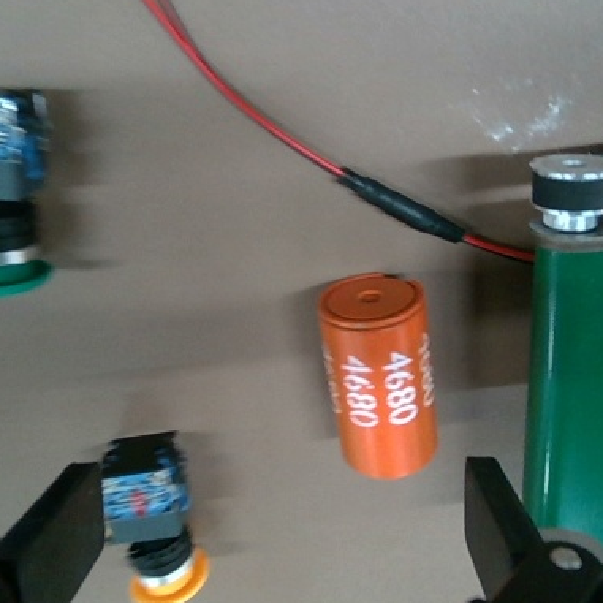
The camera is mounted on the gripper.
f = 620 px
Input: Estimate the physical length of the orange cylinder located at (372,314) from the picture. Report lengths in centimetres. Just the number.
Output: 9.0
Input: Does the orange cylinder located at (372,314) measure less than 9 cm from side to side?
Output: Yes
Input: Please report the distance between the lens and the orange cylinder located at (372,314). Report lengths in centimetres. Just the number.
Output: 24.7
